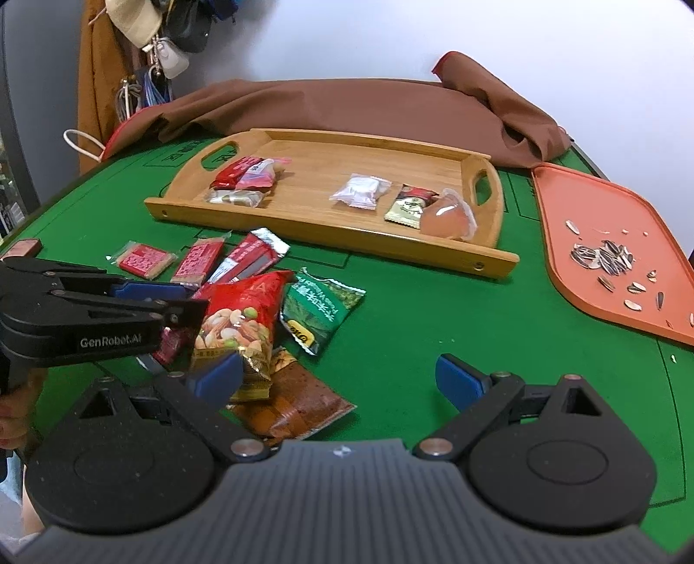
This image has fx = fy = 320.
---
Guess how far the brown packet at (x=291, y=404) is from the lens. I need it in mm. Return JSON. {"result_mm": 153}
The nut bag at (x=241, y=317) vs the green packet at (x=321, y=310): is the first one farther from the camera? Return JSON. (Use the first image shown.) {"result": false}
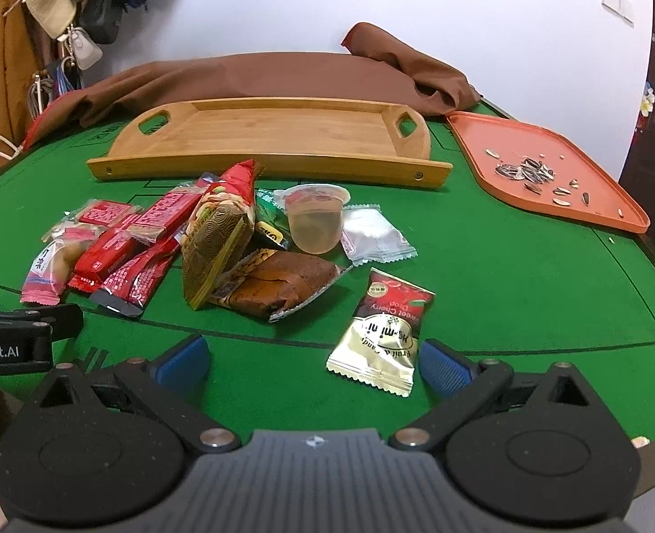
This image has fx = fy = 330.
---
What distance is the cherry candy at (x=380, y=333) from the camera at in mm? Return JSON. {"result_mm": 158}
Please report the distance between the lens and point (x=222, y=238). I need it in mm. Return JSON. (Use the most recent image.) {"result_mm": 159}
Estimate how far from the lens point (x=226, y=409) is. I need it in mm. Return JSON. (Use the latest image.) {"result_mm": 134}
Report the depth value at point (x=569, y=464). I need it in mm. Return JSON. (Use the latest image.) {"result_mm": 40}
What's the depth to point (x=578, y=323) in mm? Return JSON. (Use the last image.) {"result_mm": 176}
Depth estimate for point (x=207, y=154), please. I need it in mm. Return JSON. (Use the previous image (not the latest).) {"result_mm": 374}
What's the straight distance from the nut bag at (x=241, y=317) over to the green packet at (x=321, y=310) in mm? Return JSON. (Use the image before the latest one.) {"result_mm": 56}
